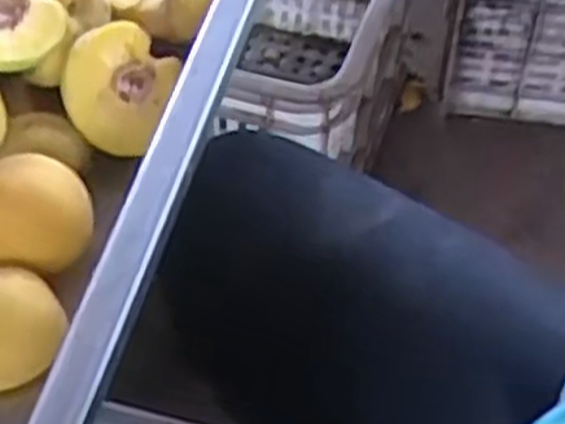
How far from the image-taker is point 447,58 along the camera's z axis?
95.9 centimetres

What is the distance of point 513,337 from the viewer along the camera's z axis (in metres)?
0.446

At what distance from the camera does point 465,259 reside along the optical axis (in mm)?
459

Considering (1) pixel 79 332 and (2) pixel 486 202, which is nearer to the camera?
(1) pixel 79 332

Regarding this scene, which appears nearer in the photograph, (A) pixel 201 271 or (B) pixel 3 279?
(B) pixel 3 279

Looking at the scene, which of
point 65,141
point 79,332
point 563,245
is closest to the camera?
point 79,332

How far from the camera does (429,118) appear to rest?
40.93 inches

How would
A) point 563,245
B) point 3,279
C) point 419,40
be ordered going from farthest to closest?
point 419,40 → point 563,245 → point 3,279

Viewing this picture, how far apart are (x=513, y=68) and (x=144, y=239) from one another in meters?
0.642

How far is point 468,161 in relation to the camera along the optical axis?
103.1 centimetres

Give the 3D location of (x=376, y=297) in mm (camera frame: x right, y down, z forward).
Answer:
(44, 41, 459)

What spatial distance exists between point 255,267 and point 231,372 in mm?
61

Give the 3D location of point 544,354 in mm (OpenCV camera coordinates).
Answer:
(118, 65, 445)

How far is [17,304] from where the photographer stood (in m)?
0.424

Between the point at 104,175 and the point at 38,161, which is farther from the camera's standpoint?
the point at 104,175

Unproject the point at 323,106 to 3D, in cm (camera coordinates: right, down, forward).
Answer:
(3.0, -7.9, 72.1)

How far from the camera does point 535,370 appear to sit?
0.448m

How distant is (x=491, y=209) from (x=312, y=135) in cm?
33.0

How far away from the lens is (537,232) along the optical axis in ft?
3.311

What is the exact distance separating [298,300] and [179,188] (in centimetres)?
8.5

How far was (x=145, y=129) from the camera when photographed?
19.48 inches

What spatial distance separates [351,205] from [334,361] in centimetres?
7.8

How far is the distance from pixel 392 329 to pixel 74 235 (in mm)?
161
